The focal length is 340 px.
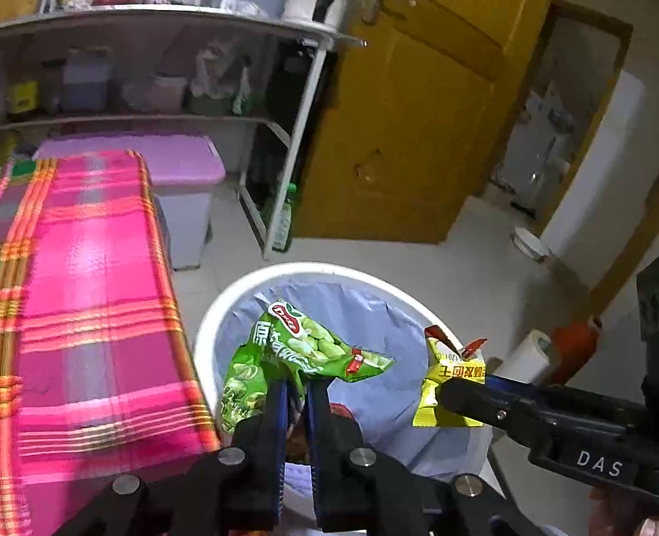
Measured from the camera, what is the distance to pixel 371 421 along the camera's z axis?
332 mm

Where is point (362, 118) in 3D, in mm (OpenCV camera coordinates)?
(113, -483, 1033)

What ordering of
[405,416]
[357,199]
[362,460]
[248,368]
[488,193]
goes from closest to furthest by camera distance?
[362,460]
[248,368]
[405,416]
[357,199]
[488,193]

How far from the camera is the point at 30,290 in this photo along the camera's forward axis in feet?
0.538

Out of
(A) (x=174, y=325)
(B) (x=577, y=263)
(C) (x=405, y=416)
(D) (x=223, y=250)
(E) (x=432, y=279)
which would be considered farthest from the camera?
(B) (x=577, y=263)

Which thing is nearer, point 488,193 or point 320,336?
point 320,336

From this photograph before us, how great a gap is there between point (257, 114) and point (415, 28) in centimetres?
60.1

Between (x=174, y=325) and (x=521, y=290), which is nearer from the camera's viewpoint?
(x=174, y=325)

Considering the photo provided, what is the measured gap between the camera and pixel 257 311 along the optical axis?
294 mm

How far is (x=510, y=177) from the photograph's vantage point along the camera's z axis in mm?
2853

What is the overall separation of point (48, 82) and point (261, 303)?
1.053 metres

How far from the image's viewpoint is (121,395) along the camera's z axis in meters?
0.142

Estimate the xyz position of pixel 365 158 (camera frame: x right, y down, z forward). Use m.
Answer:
(0.128, -0.378, 1.143)

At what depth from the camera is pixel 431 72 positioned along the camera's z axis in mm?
1006

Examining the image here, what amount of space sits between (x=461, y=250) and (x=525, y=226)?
1460 mm

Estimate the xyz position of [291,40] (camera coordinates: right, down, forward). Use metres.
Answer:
(-0.115, -0.817, 1.024)

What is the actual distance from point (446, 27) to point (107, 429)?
4.209 ft

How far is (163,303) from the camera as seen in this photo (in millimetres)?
200

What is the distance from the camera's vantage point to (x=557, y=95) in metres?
2.464

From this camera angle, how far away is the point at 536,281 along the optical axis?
1.792 m

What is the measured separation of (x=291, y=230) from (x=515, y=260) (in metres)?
1.514

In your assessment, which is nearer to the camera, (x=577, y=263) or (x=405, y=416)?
(x=405, y=416)

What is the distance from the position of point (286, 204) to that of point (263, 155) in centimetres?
26.8
